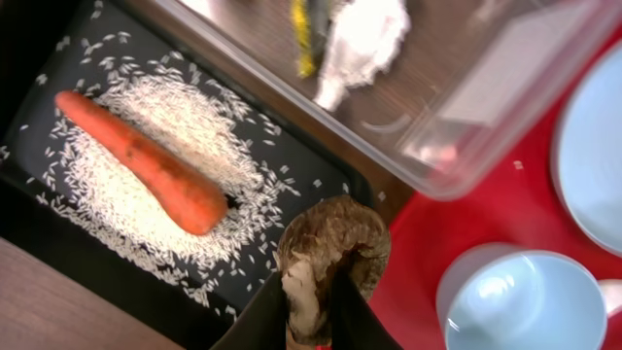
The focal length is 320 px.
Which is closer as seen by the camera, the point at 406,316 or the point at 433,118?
the point at 433,118

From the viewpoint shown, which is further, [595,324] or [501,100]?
[595,324]

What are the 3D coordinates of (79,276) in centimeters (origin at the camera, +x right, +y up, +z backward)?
(-18.5, -8.0, -24.8)

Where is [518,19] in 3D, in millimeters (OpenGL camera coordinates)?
(146, 110, -220)

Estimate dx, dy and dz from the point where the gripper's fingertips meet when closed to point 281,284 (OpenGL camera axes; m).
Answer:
(-0.007, 0.004, 0.009)

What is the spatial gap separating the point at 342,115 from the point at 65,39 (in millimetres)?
216

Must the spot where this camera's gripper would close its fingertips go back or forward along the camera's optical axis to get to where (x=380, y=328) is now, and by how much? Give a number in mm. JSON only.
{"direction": "back", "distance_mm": 33}

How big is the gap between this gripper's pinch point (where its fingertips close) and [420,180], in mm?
94

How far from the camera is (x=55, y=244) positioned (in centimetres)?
25.1

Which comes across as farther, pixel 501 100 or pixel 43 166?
pixel 43 166

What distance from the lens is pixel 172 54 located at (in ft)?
0.78

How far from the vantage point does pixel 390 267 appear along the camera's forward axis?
26.9 cm

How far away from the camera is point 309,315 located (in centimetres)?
8.5

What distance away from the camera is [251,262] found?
0.875ft

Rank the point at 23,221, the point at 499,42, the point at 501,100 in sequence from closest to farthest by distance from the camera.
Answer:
the point at 501,100, the point at 499,42, the point at 23,221

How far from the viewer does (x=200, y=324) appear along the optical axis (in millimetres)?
270

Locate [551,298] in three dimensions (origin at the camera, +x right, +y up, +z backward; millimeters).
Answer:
(201, -103, -261)

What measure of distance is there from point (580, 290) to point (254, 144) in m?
0.27

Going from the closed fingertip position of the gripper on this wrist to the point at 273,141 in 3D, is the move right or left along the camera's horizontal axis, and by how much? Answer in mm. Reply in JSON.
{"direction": "left", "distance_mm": 29}

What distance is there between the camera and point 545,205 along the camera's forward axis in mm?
262

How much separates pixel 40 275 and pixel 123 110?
0.539 ft

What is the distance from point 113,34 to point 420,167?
24.0 cm

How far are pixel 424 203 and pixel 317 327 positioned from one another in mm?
196

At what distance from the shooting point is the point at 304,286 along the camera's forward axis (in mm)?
84

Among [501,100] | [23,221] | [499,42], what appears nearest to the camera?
[501,100]

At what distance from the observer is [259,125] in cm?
24.7

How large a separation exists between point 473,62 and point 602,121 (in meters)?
0.11
